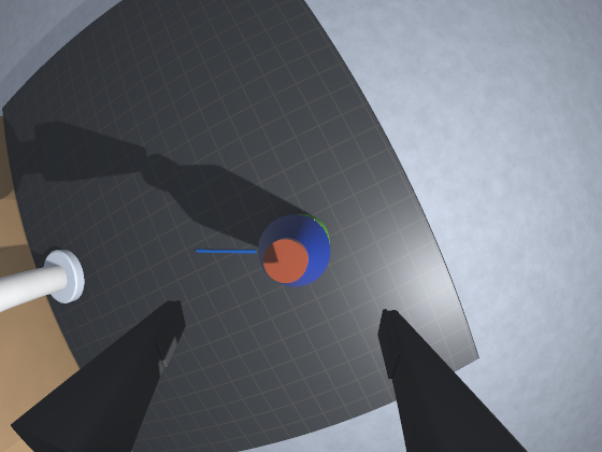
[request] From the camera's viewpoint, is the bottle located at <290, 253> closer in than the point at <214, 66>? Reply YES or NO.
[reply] YES.
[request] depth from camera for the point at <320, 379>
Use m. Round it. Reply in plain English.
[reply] About 0.42 m from the camera.
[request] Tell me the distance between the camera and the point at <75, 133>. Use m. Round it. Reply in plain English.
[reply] 0.43 m.
